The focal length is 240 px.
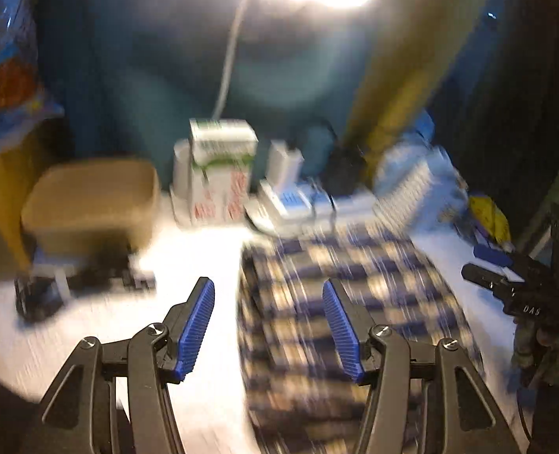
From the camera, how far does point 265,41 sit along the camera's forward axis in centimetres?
17.9

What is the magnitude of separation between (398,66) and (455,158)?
327 millimetres

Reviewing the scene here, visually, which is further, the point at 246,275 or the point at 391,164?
the point at 391,164

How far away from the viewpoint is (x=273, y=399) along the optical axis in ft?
0.454

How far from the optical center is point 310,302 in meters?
0.182

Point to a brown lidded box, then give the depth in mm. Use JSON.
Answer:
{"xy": [94, 202], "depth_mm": 188}

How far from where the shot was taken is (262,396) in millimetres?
142

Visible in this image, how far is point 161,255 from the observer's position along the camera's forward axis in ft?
0.768

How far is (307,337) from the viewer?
0.164 meters

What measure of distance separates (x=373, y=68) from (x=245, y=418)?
0.392 m

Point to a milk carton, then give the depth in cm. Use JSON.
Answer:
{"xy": [220, 171], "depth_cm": 23.7}

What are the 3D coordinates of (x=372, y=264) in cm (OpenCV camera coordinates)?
(9.1, 3.7, 22.1)

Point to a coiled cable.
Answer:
(74, 277)

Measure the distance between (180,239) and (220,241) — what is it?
0.151 feet

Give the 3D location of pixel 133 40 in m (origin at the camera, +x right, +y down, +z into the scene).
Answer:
(-0.140, -0.182, 0.149)

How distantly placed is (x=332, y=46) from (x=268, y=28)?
2.59 inches

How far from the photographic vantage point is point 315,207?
12.60 inches

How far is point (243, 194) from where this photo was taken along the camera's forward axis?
0.885 ft

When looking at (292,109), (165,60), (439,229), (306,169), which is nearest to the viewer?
(165,60)

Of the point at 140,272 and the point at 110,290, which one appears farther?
the point at 140,272
